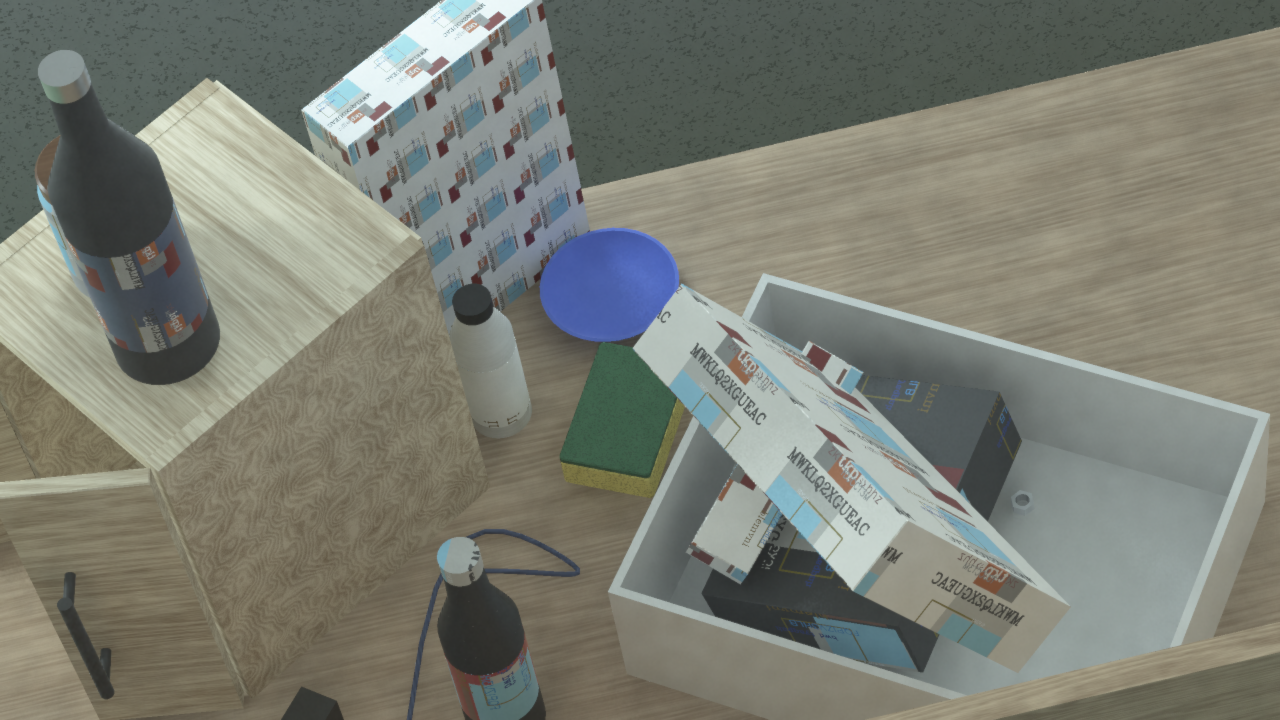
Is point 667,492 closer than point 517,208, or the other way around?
point 667,492

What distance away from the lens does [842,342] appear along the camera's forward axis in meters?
2.71

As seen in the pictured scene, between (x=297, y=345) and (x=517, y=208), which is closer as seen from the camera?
(x=297, y=345)

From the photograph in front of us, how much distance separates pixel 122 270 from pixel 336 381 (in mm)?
224

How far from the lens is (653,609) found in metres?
2.54

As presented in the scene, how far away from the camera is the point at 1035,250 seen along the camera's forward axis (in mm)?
2822

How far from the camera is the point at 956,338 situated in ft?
8.67

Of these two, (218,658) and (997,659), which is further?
(218,658)

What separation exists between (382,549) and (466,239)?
10.03 inches

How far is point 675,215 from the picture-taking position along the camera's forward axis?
9.458 ft

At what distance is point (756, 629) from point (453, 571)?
0.926 ft

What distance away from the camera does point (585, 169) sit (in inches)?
128.91

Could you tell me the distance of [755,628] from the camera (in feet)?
8.57

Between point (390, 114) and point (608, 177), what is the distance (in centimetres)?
72.4

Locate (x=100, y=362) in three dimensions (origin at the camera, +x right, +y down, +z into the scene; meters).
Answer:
(-0.378, 0.002, 2.466)

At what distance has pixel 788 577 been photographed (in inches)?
101.64

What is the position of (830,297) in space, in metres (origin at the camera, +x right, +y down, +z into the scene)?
(0.144, -0.047, 2.670)
